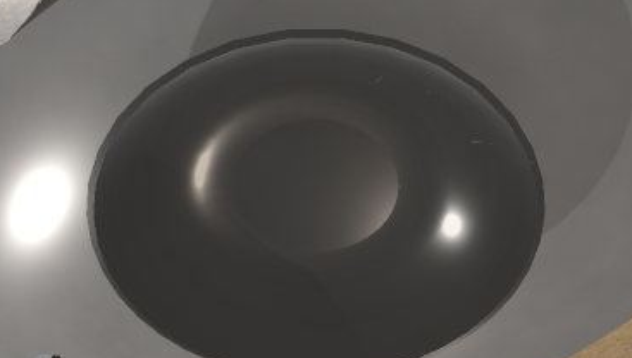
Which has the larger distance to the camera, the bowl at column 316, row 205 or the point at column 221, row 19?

bowl at column 316, row 205

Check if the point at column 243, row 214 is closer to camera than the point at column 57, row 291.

Yes.

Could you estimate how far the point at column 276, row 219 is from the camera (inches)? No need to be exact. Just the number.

10

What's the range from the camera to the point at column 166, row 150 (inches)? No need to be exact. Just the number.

8

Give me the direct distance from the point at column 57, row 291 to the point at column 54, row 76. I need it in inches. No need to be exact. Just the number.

6

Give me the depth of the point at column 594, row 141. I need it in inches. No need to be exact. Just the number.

9

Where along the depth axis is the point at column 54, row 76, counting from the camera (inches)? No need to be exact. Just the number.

8

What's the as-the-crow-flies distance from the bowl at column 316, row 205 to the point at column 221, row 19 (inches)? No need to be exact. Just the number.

4

